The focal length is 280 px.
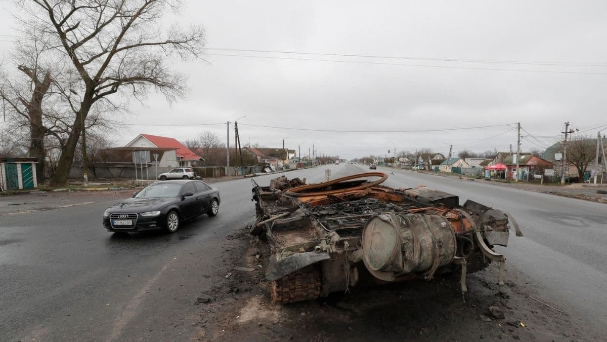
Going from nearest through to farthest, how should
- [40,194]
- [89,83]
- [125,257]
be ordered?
[125,257]
[40,194]
[89,83]

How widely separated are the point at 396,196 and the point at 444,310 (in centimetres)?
246

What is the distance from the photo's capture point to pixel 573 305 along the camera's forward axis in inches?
130

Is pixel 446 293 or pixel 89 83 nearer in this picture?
pixel 446 293

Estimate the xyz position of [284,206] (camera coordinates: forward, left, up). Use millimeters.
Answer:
(5238, 361, -666)

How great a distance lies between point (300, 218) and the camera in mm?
3842

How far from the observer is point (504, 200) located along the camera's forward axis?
12.9 meters

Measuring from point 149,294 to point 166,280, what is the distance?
0.44 m

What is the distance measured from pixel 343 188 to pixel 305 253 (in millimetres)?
3867

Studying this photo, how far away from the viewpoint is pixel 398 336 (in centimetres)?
272

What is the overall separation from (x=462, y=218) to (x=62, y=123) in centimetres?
2810

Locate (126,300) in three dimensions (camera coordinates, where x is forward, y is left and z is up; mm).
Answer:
(3580, 2248, -1636)

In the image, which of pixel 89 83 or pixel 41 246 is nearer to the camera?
pixel 41 246

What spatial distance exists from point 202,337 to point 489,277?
3.89 metres

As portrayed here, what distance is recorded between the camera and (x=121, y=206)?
664cm

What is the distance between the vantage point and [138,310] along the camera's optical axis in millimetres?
3305

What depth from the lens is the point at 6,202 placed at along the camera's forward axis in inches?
524

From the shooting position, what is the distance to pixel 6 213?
10.1m

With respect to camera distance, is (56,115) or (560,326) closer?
(560,326)

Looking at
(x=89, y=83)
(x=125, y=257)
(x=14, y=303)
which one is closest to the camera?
(x=14, y=303)

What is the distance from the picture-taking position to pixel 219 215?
9.41m

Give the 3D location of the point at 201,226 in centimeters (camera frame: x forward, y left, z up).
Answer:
(786, 285, -153)

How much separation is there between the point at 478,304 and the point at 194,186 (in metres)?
7.71
